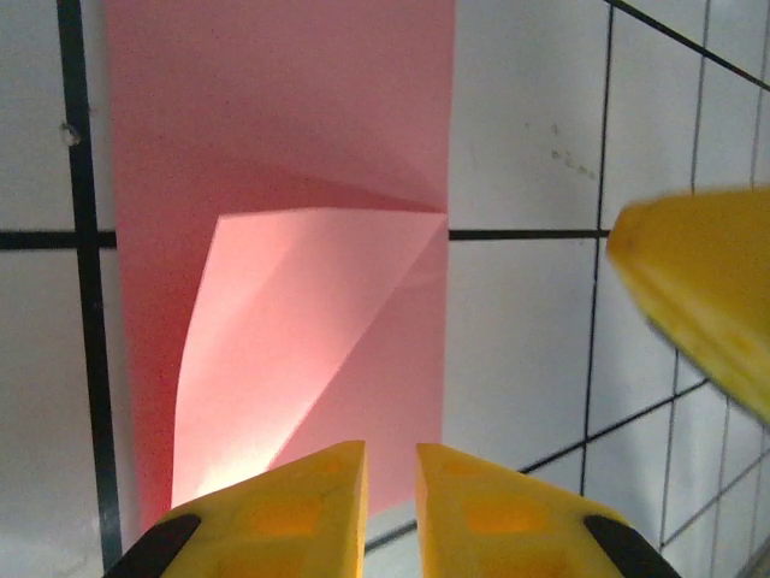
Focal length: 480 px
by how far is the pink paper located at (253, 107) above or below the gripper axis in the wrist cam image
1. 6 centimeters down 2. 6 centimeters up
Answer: 2
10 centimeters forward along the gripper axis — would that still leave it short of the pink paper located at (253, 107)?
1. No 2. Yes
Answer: 1
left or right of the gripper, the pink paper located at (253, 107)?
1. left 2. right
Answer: 1
